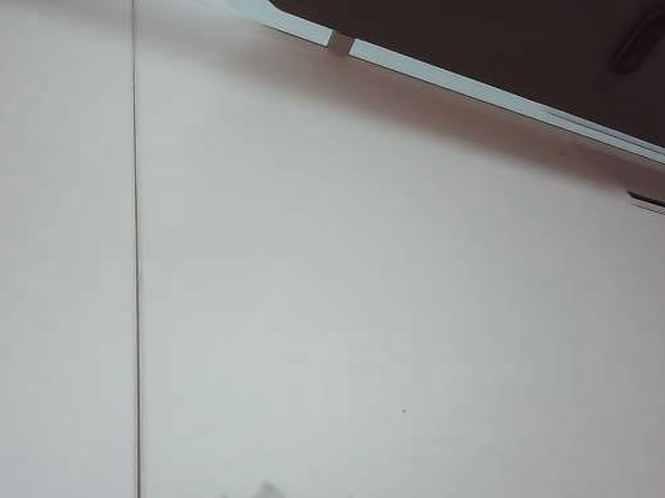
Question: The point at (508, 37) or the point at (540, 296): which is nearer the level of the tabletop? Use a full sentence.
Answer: Of the point at (508, 37) and the point at (540, 296), the point at (540, 296) is lower.

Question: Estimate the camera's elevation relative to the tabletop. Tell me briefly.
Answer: The lens's height over the tabletop is 19.1 centimetres.

